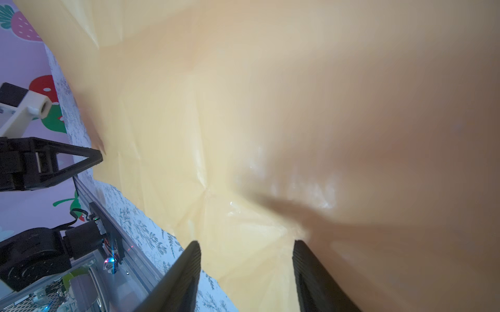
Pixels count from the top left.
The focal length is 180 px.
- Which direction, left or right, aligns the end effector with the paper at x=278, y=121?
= right
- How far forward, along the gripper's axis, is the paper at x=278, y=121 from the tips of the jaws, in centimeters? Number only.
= 2.9
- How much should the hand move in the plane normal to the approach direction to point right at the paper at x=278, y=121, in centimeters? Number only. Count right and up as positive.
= [1.6, 6.0]
